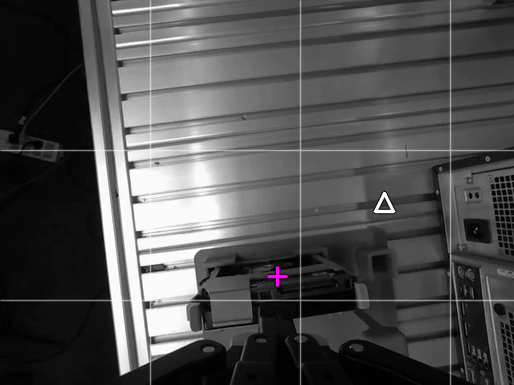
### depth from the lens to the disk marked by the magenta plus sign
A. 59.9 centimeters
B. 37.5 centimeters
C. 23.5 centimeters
C. 23.5 centimeters

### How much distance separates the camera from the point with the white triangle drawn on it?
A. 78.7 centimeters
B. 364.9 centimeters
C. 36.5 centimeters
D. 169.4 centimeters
C. 36.5 centimeters

